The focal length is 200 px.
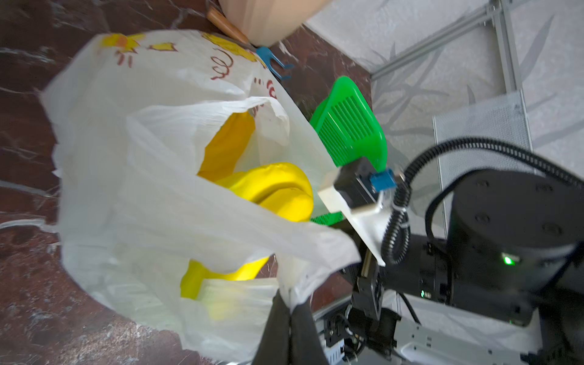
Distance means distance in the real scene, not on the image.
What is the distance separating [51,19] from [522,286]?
523 mm

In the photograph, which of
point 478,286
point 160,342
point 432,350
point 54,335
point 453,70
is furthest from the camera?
point 453,70

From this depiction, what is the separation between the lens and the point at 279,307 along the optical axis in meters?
0.079

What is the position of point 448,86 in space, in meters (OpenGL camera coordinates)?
(0.517, 0.292, -0.670)

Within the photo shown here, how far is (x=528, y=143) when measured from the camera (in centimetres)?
51.2

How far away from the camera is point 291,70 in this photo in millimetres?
518

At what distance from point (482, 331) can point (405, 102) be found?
2.352 ft

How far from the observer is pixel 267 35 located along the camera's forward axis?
0.414 meters

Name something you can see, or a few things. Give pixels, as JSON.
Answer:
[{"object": "bag", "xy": [142, 158]}]

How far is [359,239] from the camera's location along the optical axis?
21.2 centimetres

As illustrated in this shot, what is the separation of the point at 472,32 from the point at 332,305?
0.858 meters

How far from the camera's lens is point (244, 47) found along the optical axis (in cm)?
41.3

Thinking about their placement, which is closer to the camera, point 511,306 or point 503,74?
point 511,306

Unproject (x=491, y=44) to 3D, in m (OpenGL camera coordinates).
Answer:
(0.584, 0.371, -0.592)

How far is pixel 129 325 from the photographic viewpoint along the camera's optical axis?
0.272m

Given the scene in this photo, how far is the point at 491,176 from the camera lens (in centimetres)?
13.8

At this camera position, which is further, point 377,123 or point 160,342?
point 377,123

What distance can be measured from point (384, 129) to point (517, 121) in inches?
14.35
